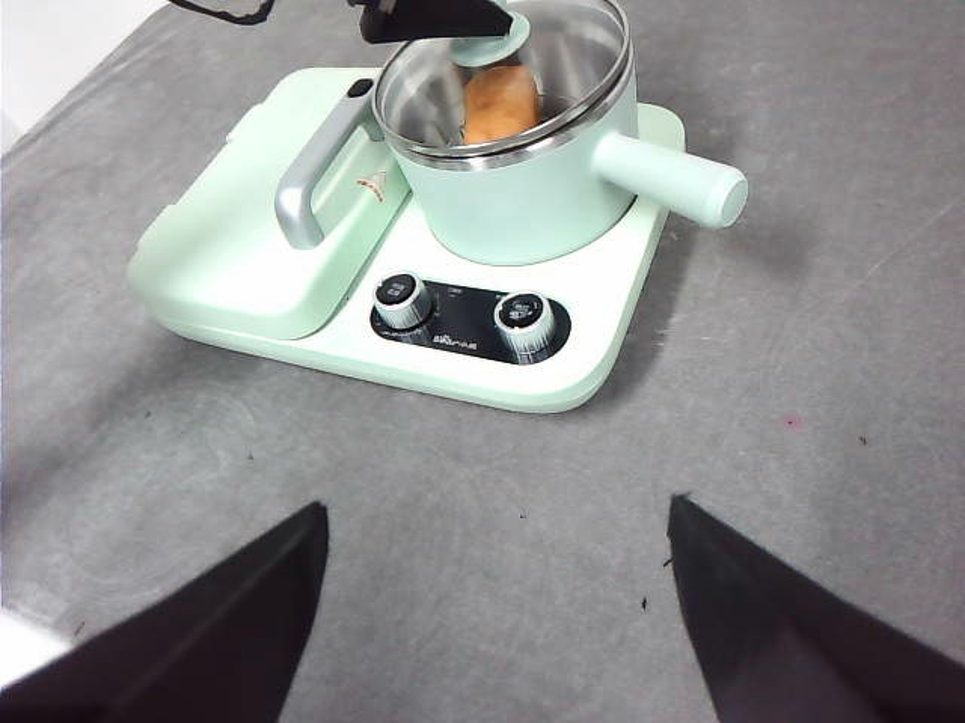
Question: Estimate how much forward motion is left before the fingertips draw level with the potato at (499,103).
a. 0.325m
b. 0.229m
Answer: a. 0.325m

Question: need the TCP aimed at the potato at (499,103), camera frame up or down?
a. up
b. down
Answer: a. up

